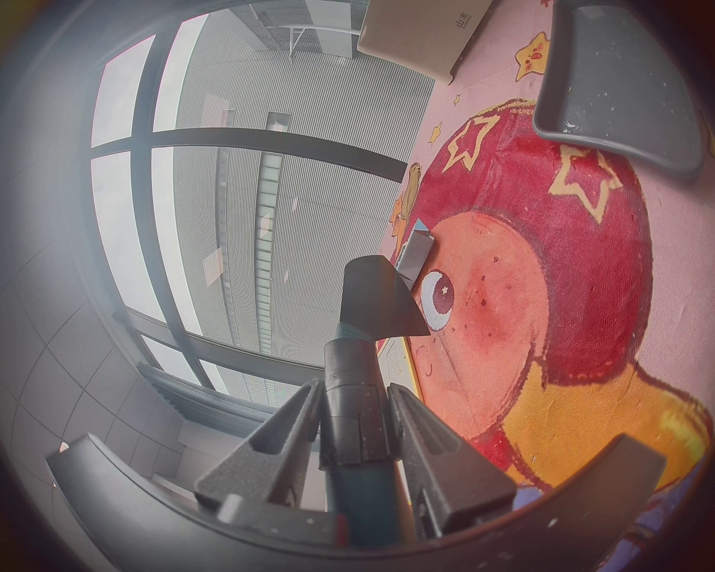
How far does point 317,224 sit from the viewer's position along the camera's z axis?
2.680 ft

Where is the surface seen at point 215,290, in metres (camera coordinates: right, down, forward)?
(-0.842, 0.024, 1.005)

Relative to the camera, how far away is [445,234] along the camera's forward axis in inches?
7.48

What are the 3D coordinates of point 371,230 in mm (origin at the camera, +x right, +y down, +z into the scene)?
(62, -247, 833)

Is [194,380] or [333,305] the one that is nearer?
[333,305]

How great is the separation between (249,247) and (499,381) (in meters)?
1.015

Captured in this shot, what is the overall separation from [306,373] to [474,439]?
57.66 inches

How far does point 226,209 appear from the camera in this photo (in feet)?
2.465

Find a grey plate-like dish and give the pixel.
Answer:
(619, 82)

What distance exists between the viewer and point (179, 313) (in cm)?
111.8

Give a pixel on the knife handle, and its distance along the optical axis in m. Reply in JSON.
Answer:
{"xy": [358, 406], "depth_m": 0.068}

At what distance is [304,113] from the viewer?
0.534 metres

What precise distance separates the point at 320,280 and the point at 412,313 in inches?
34.43

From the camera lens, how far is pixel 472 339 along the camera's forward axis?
0.411 ft

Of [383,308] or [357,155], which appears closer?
[383,308]

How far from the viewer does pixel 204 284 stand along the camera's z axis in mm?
979

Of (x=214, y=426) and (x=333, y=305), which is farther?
(x=214, y=426)

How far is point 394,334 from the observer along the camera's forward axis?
0.119 m

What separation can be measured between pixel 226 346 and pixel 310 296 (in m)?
0.900
